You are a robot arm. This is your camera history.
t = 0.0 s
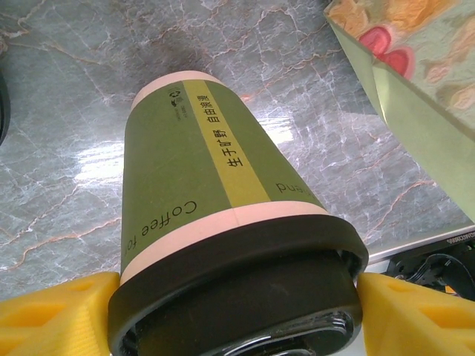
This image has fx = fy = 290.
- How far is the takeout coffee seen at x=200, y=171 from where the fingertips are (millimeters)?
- 39 mm
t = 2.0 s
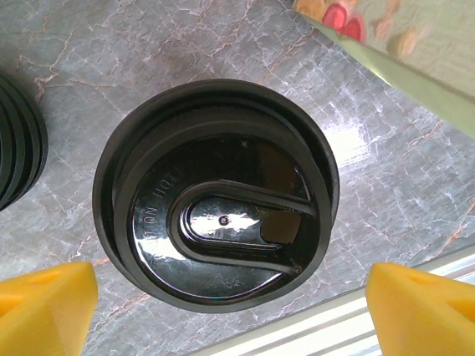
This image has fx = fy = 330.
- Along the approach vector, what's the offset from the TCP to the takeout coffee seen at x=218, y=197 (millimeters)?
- 20 mm
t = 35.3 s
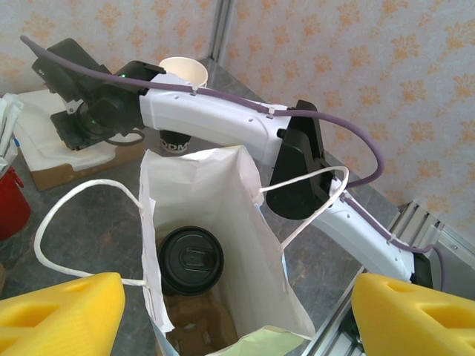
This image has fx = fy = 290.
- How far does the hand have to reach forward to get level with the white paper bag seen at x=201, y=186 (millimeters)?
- 254 mm
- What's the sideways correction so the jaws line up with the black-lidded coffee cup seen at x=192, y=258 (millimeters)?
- Left by 59 mm
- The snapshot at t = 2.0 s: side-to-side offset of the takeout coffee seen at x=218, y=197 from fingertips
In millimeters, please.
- Left by 4 mm
